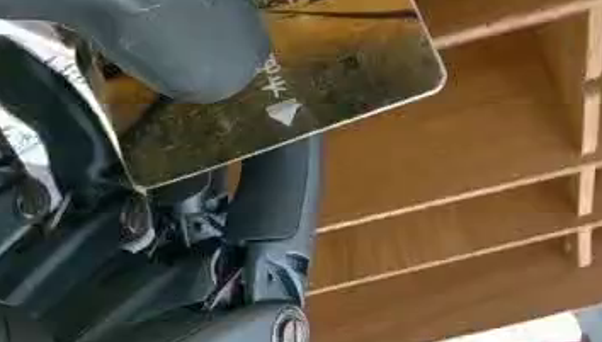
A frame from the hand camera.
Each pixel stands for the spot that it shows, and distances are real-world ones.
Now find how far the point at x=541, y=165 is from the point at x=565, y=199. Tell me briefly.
Around 2.5 cm, point to point.
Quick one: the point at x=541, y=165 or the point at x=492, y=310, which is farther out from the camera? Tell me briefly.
Looks like the point at x=492, y=310.
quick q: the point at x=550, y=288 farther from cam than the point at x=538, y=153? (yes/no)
Yes
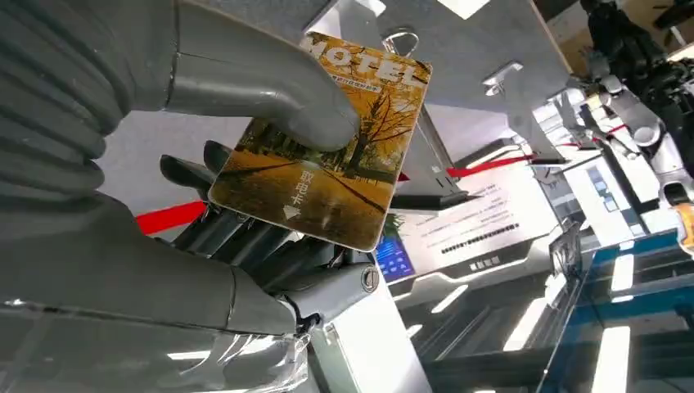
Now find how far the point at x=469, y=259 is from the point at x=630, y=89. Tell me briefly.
Around 666.6 cm, point to point.
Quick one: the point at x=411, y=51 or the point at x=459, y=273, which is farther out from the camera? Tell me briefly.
Looks like the point at x=459, y=273.
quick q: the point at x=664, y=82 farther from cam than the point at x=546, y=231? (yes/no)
No
